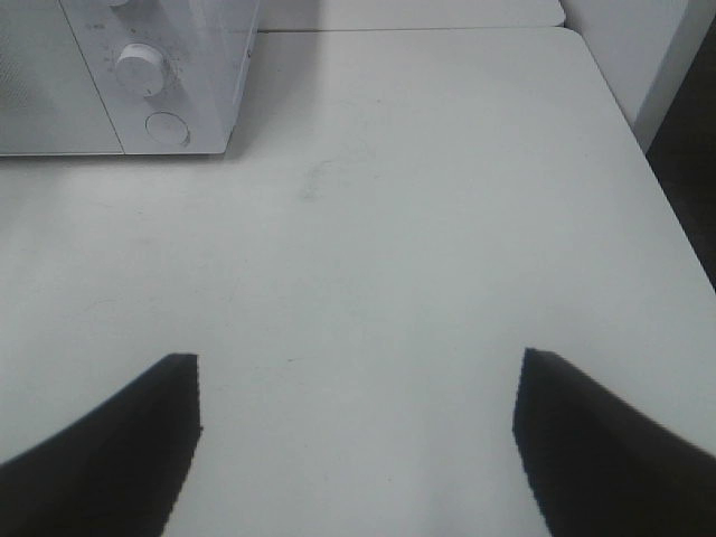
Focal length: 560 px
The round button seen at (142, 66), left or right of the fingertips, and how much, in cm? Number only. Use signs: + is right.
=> -16.0
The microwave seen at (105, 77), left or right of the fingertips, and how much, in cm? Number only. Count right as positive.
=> -20.0
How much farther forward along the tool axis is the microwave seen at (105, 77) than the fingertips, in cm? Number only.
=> 38.5
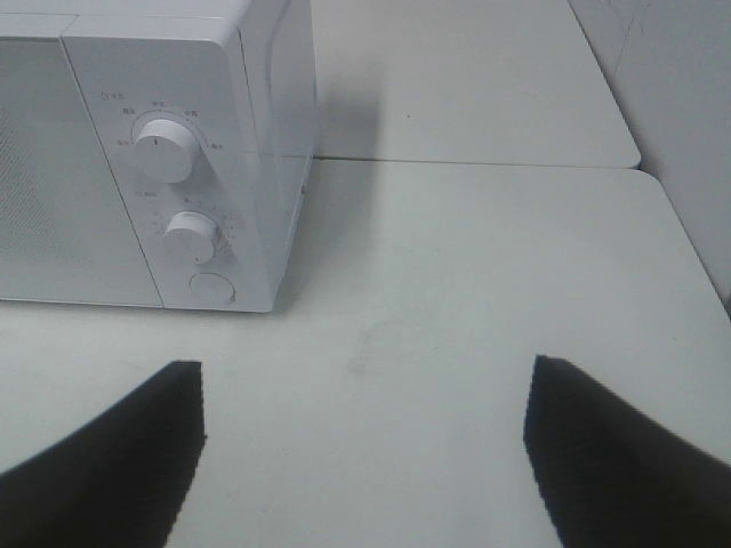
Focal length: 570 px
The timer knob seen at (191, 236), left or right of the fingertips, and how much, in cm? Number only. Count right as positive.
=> -11.8
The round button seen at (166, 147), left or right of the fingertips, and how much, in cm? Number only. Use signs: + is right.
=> -11.7
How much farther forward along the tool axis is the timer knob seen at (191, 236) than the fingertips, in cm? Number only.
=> 28.4
